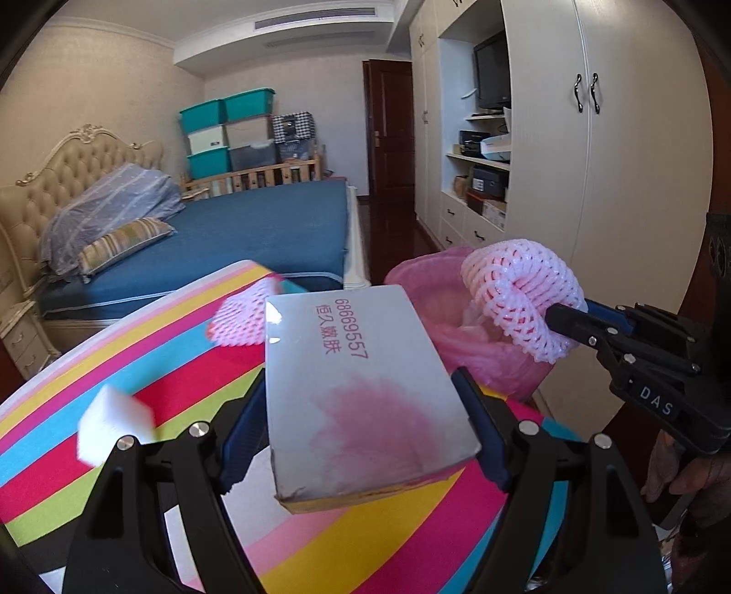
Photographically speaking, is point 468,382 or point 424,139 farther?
point 424,139

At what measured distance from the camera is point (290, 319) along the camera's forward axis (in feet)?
0.374

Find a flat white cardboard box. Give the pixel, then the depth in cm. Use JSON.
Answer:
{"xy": [361, 393], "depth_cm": 9.0}

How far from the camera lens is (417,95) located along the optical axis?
2169 millimetres

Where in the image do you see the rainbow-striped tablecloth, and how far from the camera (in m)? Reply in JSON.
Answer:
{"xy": [137, 366], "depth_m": 0.262}

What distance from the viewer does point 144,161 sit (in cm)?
185.0

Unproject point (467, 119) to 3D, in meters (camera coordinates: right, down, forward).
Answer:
(0.739, -1.307, 1.633)

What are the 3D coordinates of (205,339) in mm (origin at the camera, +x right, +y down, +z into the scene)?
(-199, 49, 308)

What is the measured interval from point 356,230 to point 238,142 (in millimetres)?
2487

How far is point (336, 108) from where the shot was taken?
10.592ft

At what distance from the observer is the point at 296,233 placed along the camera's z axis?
39.80 inches

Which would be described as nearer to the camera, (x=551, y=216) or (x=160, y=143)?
(x=551, y=216)

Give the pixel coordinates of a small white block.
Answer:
[114,423]

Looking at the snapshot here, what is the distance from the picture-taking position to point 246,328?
0.928 feet

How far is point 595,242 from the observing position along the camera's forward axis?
577 mm

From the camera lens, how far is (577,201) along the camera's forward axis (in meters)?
0.625

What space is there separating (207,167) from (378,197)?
233.0 cm

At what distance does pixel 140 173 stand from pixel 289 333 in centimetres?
227.9

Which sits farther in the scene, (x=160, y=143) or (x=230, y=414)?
(x=160, y=143)

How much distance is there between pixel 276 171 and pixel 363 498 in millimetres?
3400
